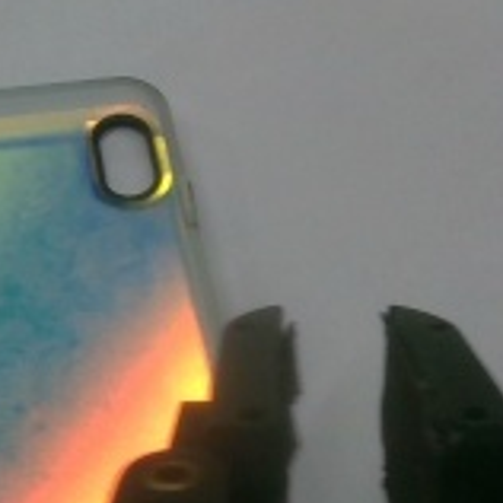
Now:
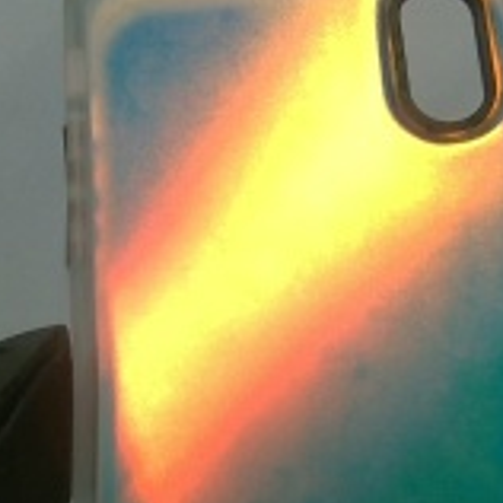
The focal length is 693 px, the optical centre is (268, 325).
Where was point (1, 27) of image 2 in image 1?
out of view
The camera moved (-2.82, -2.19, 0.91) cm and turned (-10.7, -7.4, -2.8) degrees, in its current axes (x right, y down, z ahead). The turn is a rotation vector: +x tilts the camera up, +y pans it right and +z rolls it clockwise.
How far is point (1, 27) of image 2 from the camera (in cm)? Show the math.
Match in image 1: out of view, so can't triangulate
Estimated depth ~ 16.9 cm
